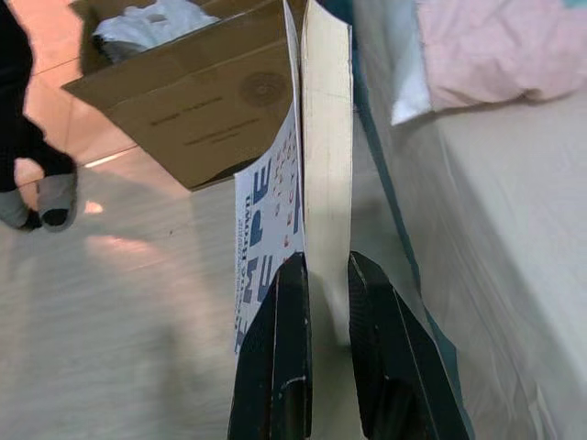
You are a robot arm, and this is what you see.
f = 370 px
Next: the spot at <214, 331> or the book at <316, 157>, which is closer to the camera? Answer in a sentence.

It looks like the book at <316, 157> is nearer.

